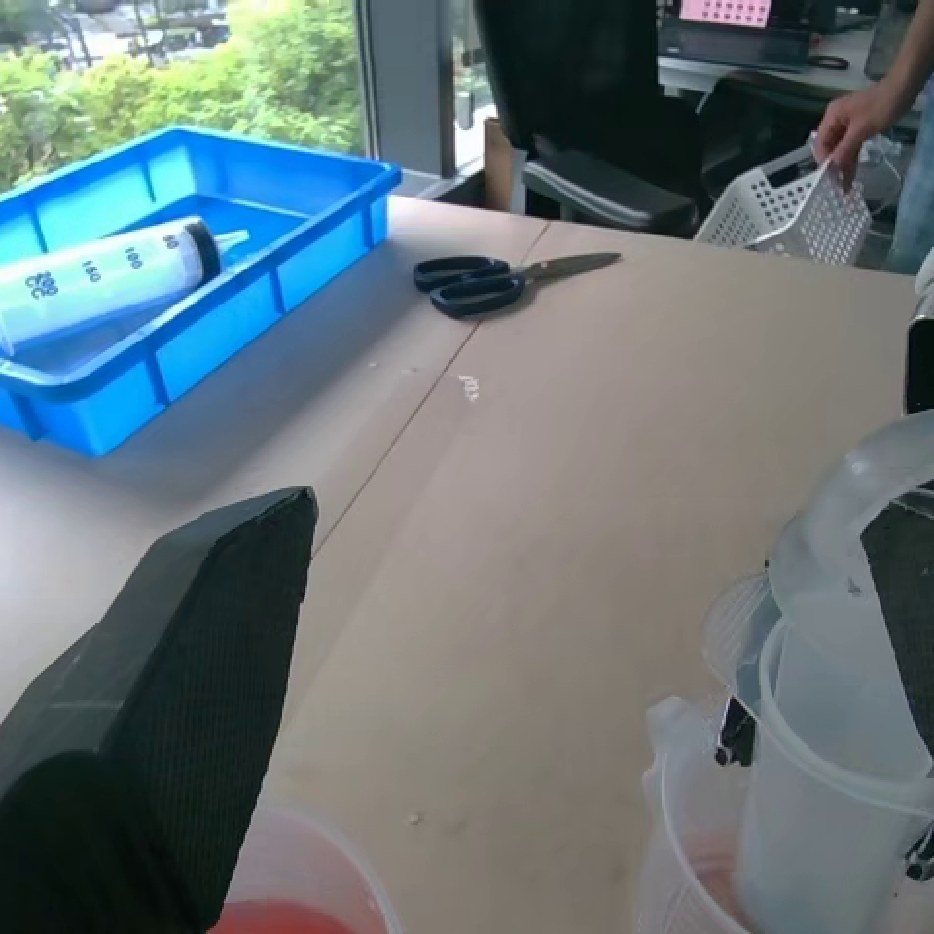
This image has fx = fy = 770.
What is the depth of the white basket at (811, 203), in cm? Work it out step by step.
True span ≈ 16.5 cm
Opposite edges: (726, 190), (868, 212)
Span in the image = √((868 − 726)² + (212 − 190)²) = 144 px
Distance from the camera = focal length × true span / span in the image = 770 × 16.5 / 144 = 88.2 cm
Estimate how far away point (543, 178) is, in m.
0.87
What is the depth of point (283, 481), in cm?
41.6
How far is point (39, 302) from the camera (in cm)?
48.0
